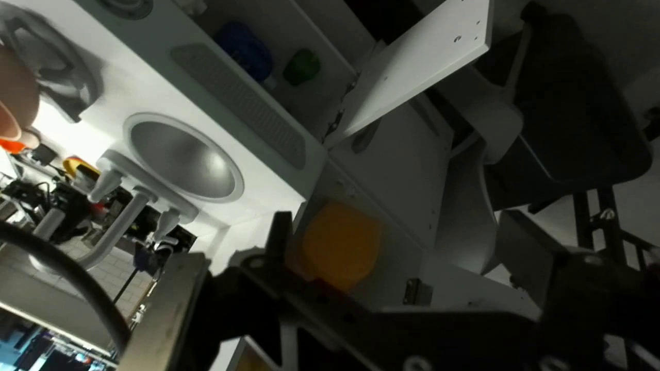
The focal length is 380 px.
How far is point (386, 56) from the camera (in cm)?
54.3
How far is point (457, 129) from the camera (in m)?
0.768
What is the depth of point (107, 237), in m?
0.495
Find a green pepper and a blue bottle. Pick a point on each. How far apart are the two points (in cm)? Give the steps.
Green pepper: pixel (302, 67), depth ≈ 60.1 cm
Blue bottle: pixel (245, 49), depth ≈ 60.1 cm
Difference across the image ≈ 9.6 cm
Depth difference = 60.1 - 60.1 = 0.0 cm
Total distance = √(difference across the image² + depth difference²) = √(9.6² + 0.0²) = 9.6 cm
